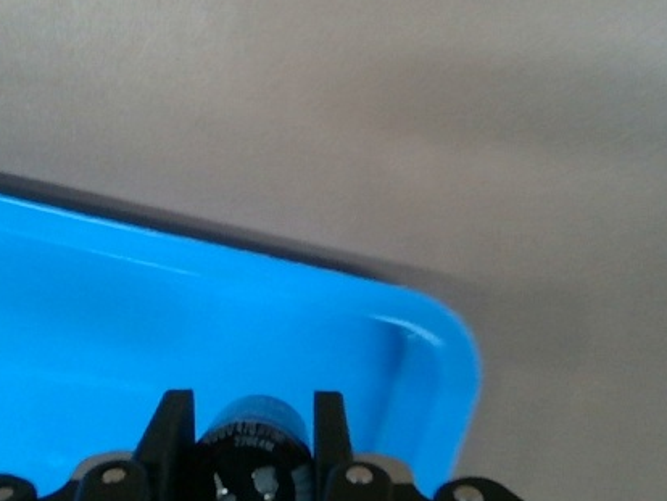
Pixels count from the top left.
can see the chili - false
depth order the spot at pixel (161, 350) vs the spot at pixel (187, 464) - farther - the spot at pixel (161, 350)
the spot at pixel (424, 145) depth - 0.248m
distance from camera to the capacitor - 0.126m
